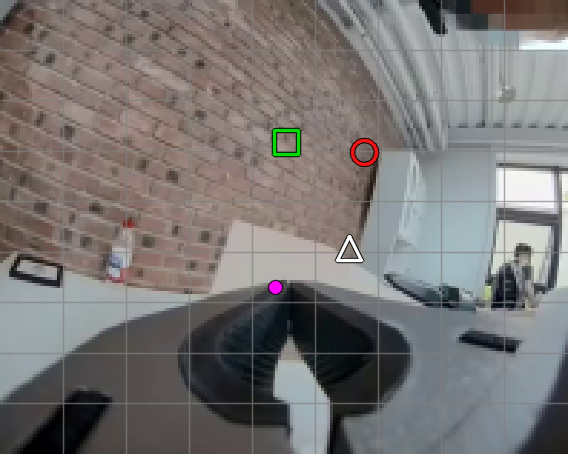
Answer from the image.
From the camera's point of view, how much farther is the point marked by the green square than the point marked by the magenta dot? About 735 millimetres.
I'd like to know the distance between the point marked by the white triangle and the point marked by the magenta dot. About 1460 millimetres.
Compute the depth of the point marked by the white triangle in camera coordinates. About 1465 millimetres.
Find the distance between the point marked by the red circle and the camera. About 1351 millimetres.
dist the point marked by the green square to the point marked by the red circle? About 827 millimetres.
